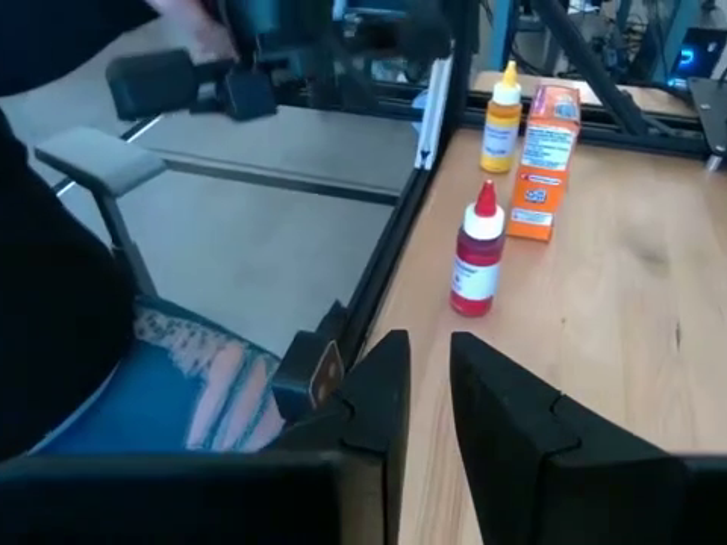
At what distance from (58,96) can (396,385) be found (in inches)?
132.50

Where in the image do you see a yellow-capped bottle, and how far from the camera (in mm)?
(502,117), 508 mm

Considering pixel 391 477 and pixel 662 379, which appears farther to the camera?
pixel 662 379

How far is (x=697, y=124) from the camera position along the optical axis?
22.78 inches

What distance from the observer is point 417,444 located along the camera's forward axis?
0.33 metres

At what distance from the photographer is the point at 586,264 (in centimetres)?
44.0

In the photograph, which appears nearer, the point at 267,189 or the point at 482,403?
the point at 482,403

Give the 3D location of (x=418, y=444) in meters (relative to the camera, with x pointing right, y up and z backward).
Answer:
(0.037, -0.114, -0.325)

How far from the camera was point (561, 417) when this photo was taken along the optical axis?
6.6cm

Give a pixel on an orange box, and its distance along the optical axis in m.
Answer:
(550,140), 0.388 m

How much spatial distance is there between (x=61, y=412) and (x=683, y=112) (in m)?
0.76

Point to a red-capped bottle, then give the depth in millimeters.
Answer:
[476,259], 358 millimeters

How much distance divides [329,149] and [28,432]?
78.24 inches

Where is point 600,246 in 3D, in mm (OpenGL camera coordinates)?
(225, 25, -456)

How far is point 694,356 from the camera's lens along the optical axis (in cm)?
36.1

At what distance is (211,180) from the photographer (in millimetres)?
2101

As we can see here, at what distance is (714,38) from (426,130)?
1.98 meters

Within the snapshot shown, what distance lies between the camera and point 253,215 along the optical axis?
1.91 m

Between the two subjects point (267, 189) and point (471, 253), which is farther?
point (267, 189)

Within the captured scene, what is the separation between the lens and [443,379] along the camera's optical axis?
1.182 feet
